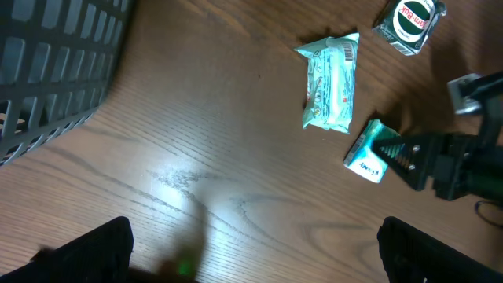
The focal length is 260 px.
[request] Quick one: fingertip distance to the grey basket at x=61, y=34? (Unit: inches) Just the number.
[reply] 7.1
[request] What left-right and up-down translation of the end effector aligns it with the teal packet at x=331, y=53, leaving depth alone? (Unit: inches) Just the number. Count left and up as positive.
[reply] (-3.6, 1.3)
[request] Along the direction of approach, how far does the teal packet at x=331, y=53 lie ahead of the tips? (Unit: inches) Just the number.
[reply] 9.6
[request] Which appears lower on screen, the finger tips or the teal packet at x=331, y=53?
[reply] the finger tips
